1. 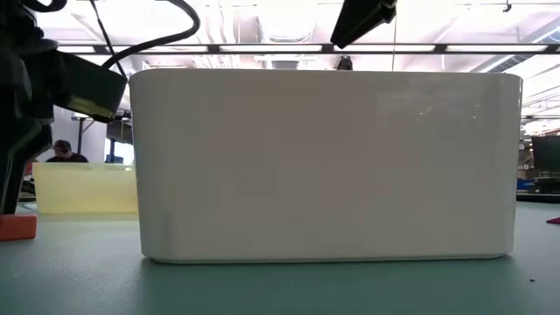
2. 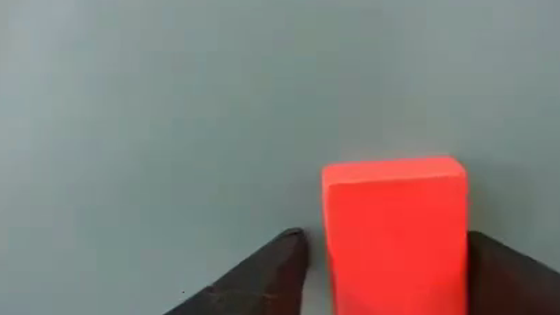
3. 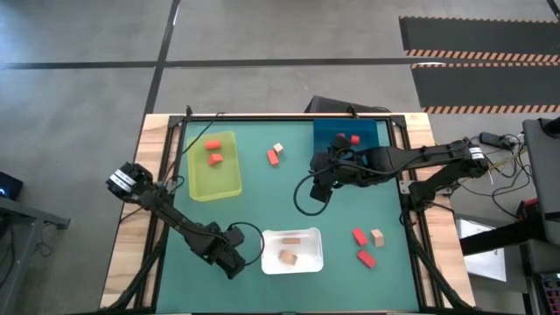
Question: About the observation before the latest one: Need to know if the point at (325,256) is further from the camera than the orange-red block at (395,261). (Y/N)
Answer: Y

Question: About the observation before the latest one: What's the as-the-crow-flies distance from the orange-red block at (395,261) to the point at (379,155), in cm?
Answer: Close to 2.6 centimetres.

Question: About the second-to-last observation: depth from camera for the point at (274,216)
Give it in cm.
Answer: 10.7 centimetres or so.

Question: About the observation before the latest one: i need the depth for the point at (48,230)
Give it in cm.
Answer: Close to 11.2 centimetres.

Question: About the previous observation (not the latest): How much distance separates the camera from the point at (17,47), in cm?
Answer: It's about 10.3 centimetres away.

